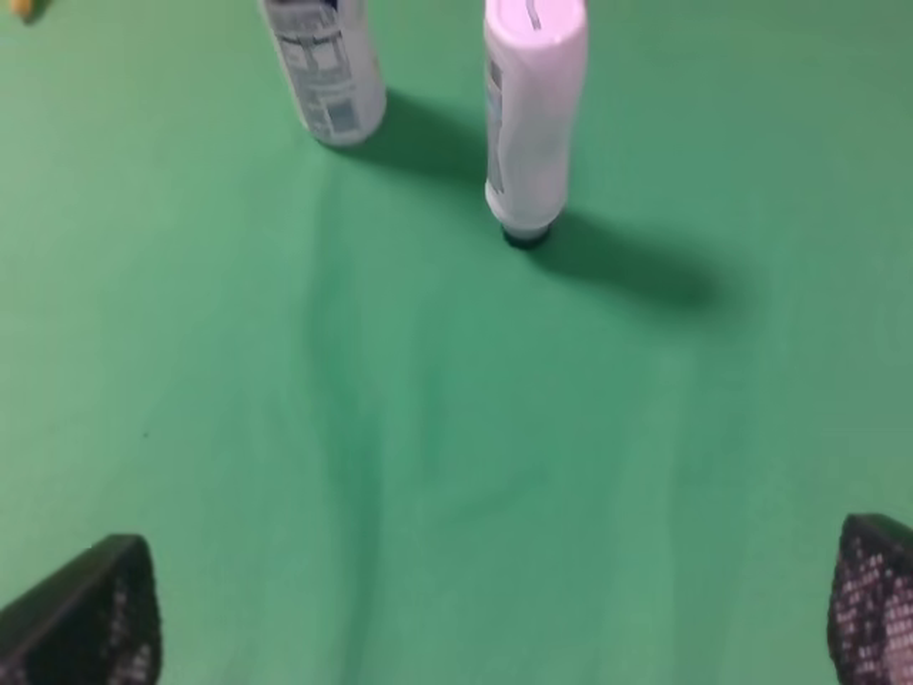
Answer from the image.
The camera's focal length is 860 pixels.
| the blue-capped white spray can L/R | left |
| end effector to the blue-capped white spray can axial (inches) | 13 |
